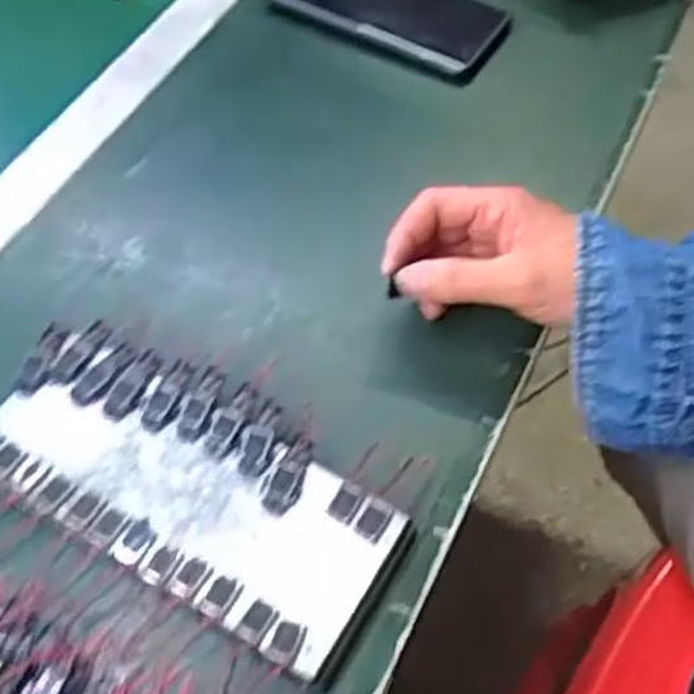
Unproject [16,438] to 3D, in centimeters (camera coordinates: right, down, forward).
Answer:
(-15.6, 4.3, 43.8)

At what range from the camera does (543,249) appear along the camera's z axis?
1.409 ft

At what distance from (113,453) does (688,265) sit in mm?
287

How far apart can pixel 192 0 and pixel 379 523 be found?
16.33 inches

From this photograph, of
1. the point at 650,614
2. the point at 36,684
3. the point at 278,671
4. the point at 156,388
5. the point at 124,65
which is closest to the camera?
the point at 36,684

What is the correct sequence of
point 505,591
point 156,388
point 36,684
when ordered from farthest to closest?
point 505,591 > point 156,388 > point 36,684

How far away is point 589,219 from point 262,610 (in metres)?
0.24

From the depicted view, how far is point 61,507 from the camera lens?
42.0cm

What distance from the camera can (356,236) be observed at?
68.5 centimetres

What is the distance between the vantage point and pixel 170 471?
0.43 metres

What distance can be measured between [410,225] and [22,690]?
0.26 metres

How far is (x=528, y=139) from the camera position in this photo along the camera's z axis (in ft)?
2.09

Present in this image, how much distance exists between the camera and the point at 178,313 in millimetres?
683

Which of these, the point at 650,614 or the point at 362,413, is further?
the point at 650,614

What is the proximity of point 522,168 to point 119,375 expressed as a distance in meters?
0.35

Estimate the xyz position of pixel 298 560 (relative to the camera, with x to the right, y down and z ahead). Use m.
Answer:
(-0.021, 0.093, 0.404)

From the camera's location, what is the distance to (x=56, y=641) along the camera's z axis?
1.317 feet

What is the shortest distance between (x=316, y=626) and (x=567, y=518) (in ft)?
2.78

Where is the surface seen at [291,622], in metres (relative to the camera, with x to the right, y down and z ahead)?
(-0.023, 0.116, 0.389)

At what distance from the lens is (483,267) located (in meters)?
0.43

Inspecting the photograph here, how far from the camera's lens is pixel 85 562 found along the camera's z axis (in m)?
0.41

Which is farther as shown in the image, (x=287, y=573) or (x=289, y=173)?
(x=289, y=173)

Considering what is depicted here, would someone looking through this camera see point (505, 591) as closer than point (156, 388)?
No
